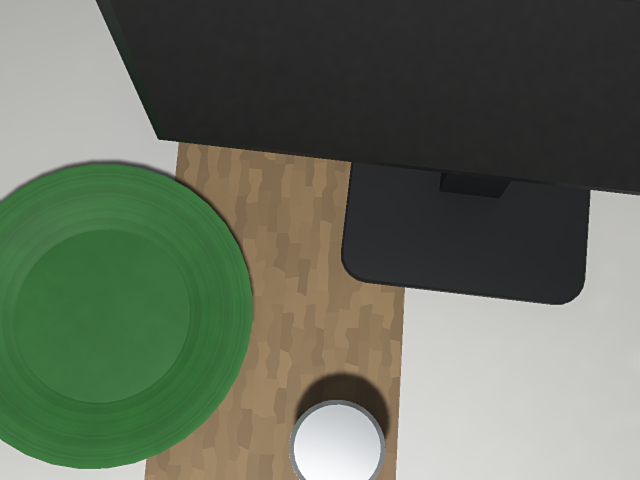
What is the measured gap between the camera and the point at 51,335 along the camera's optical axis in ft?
2.97

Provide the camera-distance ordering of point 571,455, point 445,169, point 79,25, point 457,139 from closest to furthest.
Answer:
point 457,139 < point 445,169 < point 571,455 < point 79,25

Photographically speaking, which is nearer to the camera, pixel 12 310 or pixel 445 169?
pixel 445 169

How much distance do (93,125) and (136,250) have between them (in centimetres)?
12.9

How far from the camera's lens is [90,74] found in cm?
96.8

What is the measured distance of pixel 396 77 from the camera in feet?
2.17

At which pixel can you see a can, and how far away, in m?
[337, 443], 0.784 m

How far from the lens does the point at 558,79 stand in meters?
0.63

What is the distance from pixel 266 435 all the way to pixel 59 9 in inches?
17.69

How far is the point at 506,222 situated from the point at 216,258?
0.862 ft

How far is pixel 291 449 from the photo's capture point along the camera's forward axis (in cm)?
78.4

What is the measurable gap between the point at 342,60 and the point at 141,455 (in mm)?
405

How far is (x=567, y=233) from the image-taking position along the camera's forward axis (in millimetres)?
926

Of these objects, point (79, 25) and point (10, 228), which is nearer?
point (10, 228)

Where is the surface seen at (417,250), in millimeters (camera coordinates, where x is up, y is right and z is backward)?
(-9, 87, -921)

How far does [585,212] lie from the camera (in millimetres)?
930

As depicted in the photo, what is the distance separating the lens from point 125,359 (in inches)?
35.53

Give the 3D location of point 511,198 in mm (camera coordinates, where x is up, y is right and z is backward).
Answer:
(38, 174, -933)
